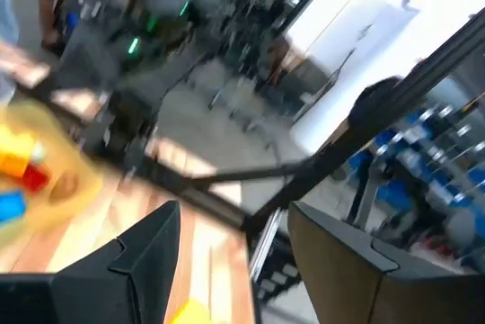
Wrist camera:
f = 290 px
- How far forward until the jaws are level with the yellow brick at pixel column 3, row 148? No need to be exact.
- 11 in.
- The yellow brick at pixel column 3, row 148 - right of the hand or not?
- No.
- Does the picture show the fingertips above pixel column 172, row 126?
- No.
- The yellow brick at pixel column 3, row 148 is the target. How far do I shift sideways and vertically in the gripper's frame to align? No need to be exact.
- Left by 11 in, then down by 2 in.
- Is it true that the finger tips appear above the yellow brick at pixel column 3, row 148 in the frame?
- No.
